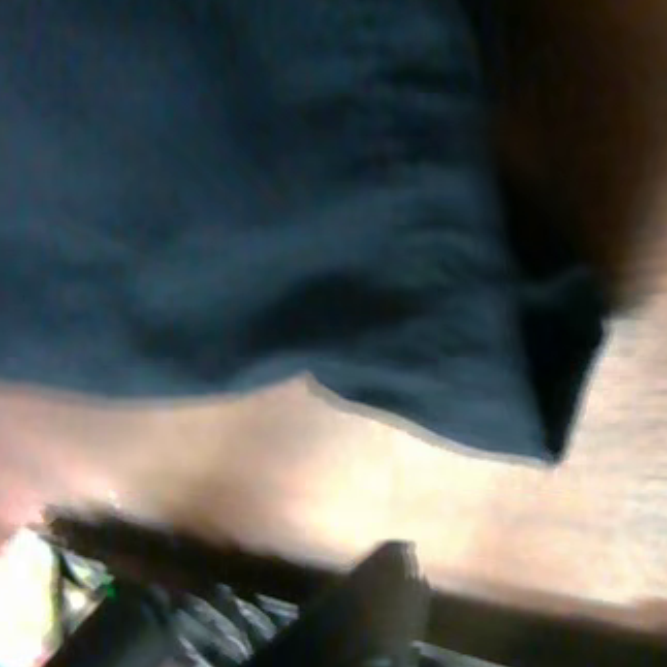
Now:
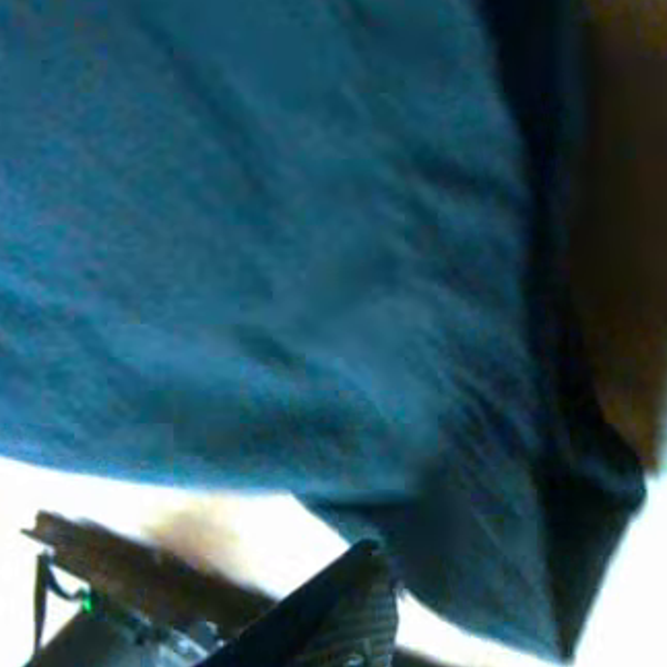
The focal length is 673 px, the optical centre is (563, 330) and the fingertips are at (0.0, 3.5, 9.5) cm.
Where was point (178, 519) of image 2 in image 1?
[186, 484]
